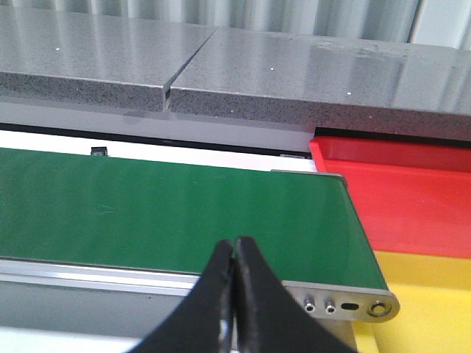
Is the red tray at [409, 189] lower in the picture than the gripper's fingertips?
no
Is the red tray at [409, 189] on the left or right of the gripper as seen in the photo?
right
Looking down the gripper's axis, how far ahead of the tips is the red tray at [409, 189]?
around 360 mm
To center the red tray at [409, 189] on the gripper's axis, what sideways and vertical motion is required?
235 mm to the right; 131 mm down
